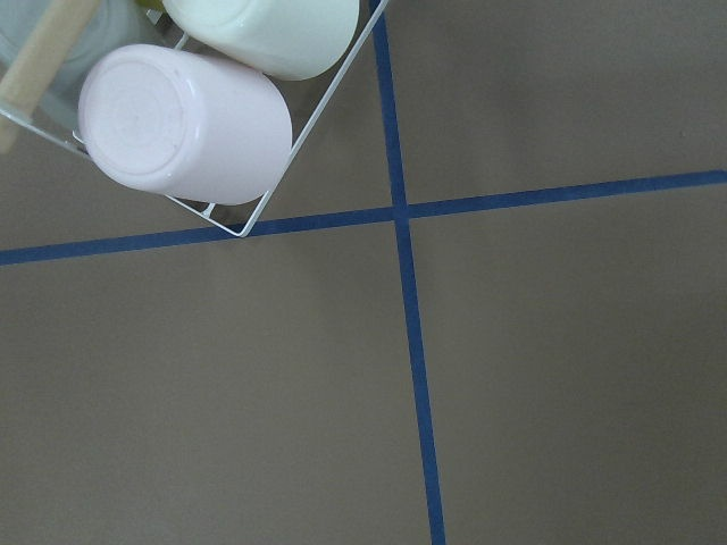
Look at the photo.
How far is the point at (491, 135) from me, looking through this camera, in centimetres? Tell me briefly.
In camera coordinates, the point at (491, 135) has a depth of 37.1 centimetres.
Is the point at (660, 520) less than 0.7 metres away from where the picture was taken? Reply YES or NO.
YES
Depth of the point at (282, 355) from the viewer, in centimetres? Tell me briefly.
The range from the camera to the point at (282, 355) is 36.8 centimetres.
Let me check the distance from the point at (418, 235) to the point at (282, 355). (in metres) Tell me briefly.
The straight-line distance between the point at (418, 235) and the point at (282, 355) is 0.127 metres.
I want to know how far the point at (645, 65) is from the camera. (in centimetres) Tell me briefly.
From the viewpoint of this photo, the point at (645, 65) is 37.3 centimetres away.
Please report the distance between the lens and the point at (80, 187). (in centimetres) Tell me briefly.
Measured from the camera, the point at (80, 187) is 36.5 centimetres away.
